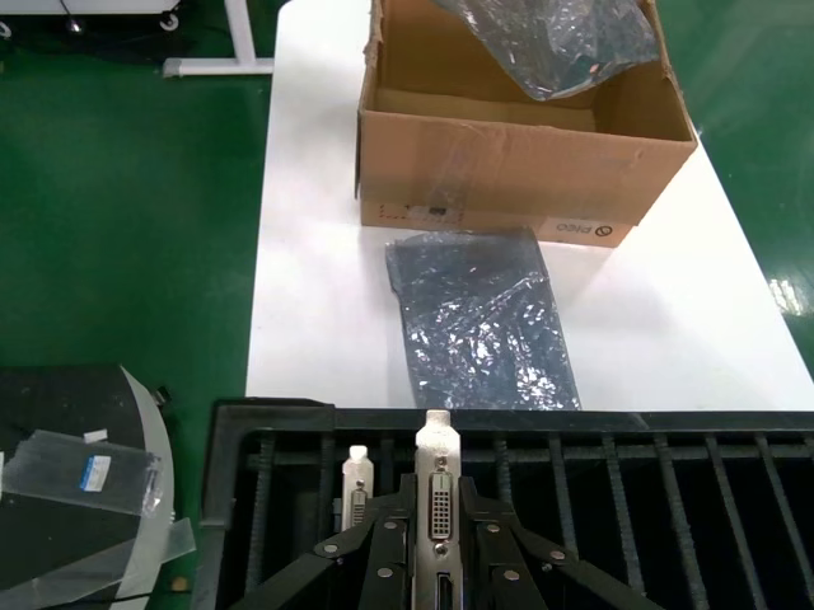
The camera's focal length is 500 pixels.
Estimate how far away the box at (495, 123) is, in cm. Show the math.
Physical size ≈ 31.2 cm
Edge pixels: (359, 123), (689, 123)
Size in pixels = 689 - 359 = 330 px
Depth = focal length × physical size / size in pixels = 500 × 31.2 / 330 = 47.3 cm
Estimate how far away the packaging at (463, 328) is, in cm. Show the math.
Physical size ≈ 16.3 cm
Edge pixels: (405, 340), (556, 310)
Size in pixels = √((556 - 405)² + (340 - 310)²) = 154 px
Depth = focal length × physical size / size in pixels = 500 × 16.3 / 154 = 52.9 cm
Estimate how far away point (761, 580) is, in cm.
34.4
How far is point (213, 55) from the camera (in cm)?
166.6
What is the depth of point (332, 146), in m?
0.629
